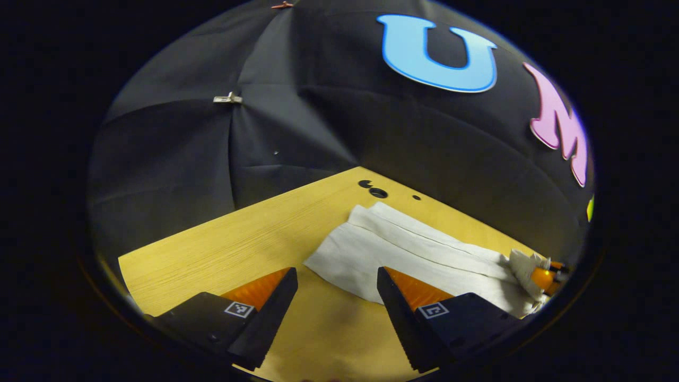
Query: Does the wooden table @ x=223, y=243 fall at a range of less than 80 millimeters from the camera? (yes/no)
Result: No
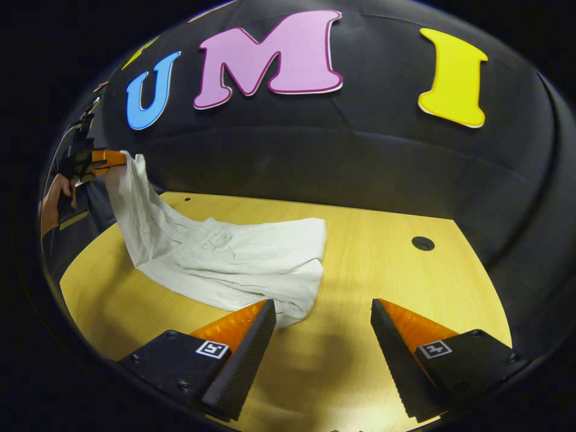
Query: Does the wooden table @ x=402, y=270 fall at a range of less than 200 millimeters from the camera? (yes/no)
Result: No
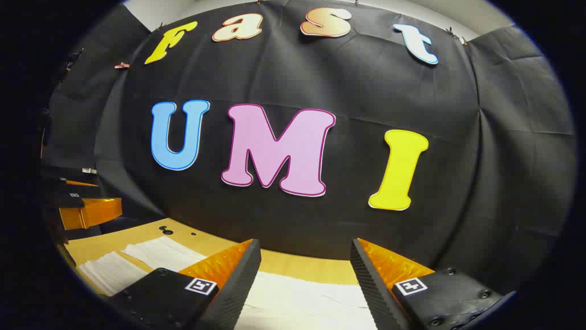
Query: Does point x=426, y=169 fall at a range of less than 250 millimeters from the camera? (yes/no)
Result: No
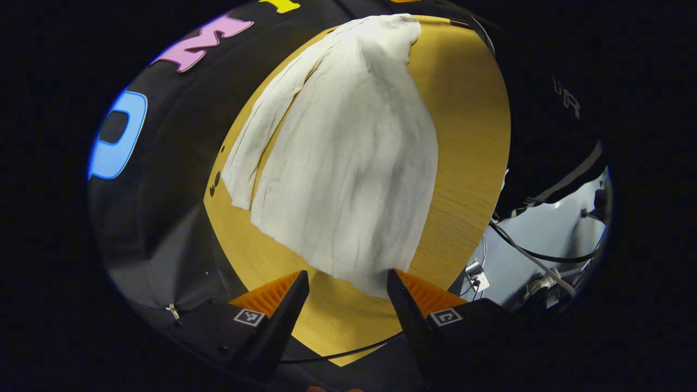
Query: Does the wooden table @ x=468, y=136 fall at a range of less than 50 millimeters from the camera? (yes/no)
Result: No
